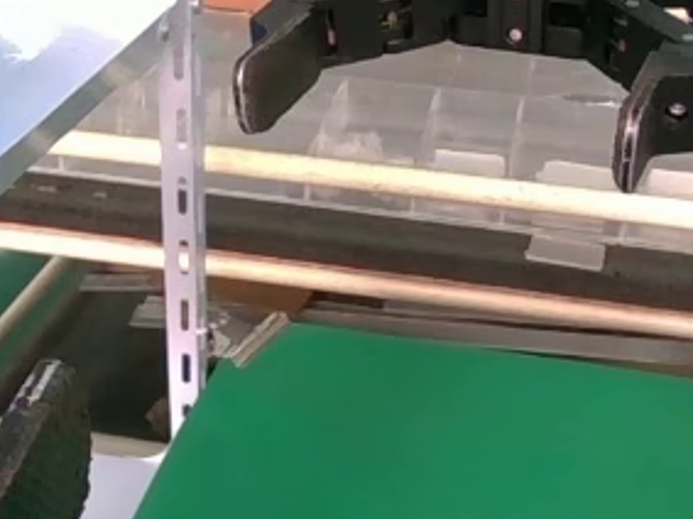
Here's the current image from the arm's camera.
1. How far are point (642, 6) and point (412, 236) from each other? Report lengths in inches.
30.0
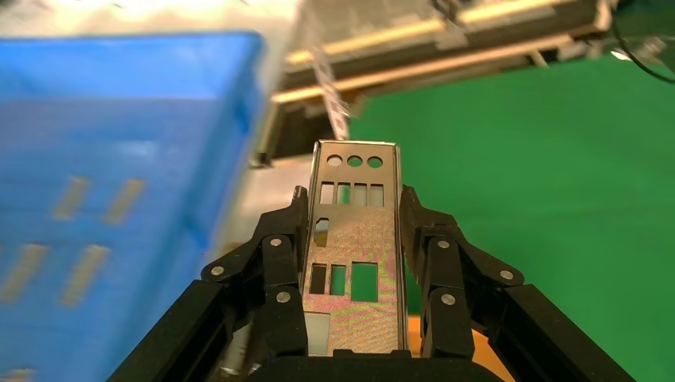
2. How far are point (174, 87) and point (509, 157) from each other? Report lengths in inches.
20.9
